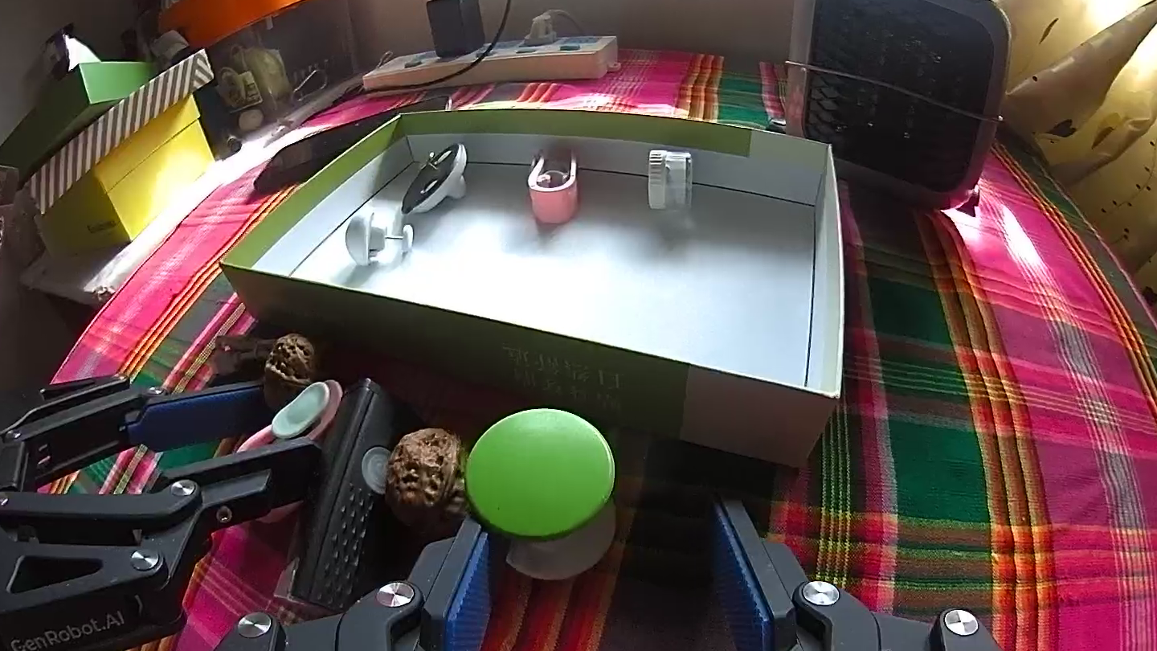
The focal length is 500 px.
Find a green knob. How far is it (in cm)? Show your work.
Position in the image: (541, 472)
Edge pixels: (466, 474), (614, 474)
Size in pixels = 614 - 466 = 148 px
Actual size ≈ 3.2 cm
Distance = focal length × actual size / size in pixels = 500 × 3.2 / 148 = 10.8 cm
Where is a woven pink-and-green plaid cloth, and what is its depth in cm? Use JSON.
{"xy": [1014, 460], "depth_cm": 12.6}
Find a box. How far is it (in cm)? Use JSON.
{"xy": [697, 326], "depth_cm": 17.1}
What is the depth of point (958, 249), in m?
0.199
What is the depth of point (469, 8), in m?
0.364
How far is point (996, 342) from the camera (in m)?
0.160
